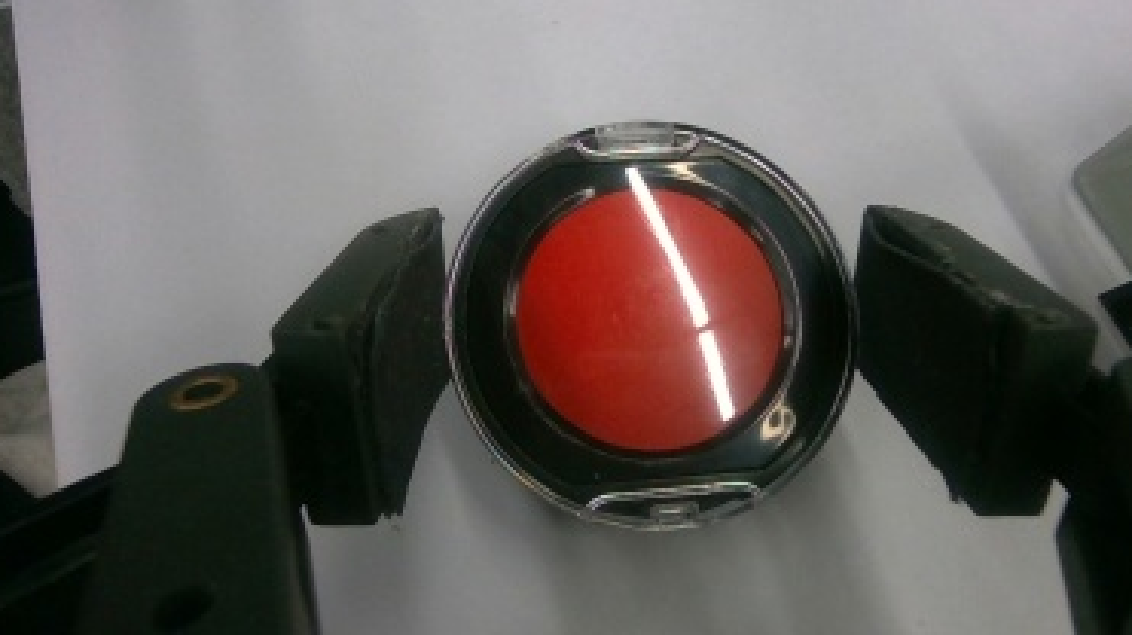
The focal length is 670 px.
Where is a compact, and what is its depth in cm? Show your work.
Location: (651, 306)
Edge pixels: (447, 325), (852, 325)
Span in pixels = 852 - 447 = 405 px
Physical span ≈ 5.4 cm
Depth = focal length * physical span / span in pixels = 670 * 5.4 / 405 = 8.9 cm
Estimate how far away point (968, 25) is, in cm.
14.6
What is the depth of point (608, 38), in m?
0.143
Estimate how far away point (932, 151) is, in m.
0.134
